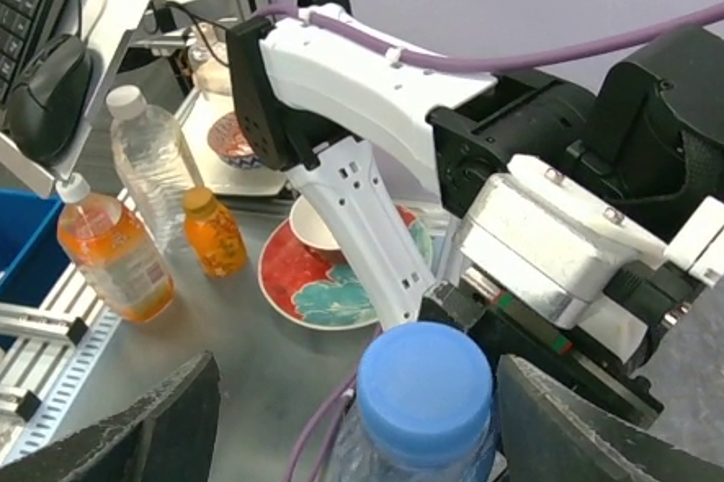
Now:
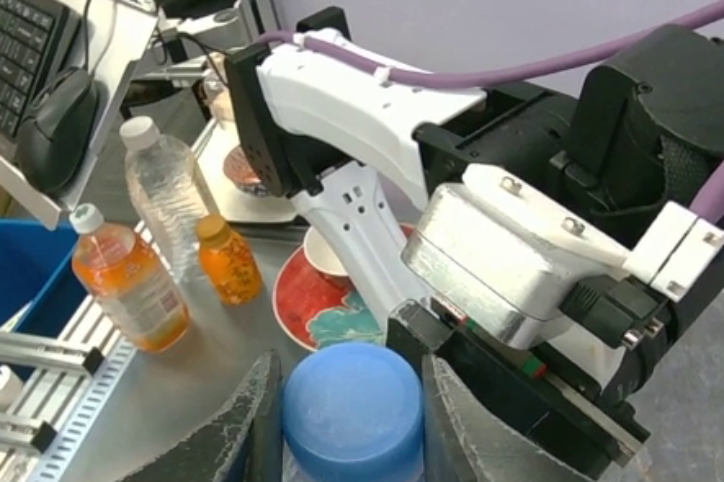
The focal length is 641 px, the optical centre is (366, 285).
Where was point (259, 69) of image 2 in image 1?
[262, 43]
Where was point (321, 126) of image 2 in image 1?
[325, 103]
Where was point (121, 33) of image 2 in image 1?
[116, 1]
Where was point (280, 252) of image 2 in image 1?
[263, 225]
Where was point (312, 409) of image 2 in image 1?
moved
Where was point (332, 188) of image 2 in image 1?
[328, 163]
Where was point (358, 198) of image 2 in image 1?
[354, 173]
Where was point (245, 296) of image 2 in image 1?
[230, 268]
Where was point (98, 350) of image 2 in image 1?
[82, 320]
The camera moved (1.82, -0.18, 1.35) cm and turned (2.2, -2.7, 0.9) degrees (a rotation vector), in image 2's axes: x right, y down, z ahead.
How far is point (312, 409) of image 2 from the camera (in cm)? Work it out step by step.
Same point in image 1: it moved, so can't triangulate
Depth ≈ 13.5 cm
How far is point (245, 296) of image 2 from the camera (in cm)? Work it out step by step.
Same point in image 1: (230, 268)
Lens distortion: small
Corrected for the turn = (230, 268) rotated by (-2.2, 2.7, -0.9) degrees = (261, 295)
Shift in x = 261 − 245 = 16 px
Pixels from centre = 261 − 366 = -105 px
Depth = (focal length × move right − pixels from centre × move ahead) / shift = (641 × 1.82 − (-105) × 1.35) / 16 = (1166.62 − (-141.75)) / 16 = 1308.37 / 16 = 81.8 cm
